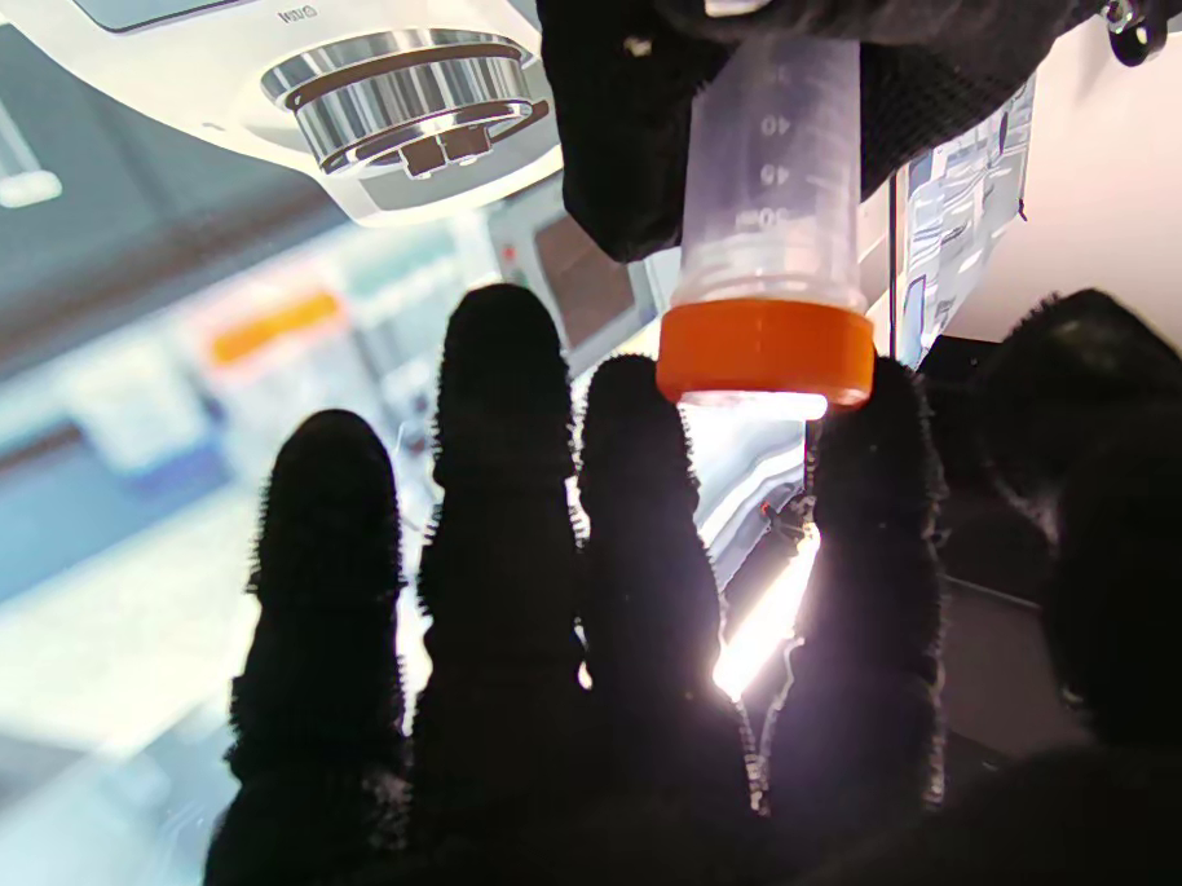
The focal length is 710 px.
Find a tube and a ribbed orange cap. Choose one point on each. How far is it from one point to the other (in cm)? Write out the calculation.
Tube: pixel (775, 167), depth ≈ 10.5 cm
Ribbed orange cap: pixel (766, 352), depth ≈ 10.2 cm
Difference in the image plane ≈ 2.8 cm
Depth difference = 10.5 - 10.2 = 0.3 cm
Straight-line distance = sqrt(difference in the image plane^2 + depth difference^2) = sqrt(2.8^2 + 0.3^2) = 2.8 cm
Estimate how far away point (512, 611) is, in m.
0.08
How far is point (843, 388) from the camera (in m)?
0.10
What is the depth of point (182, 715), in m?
0.59
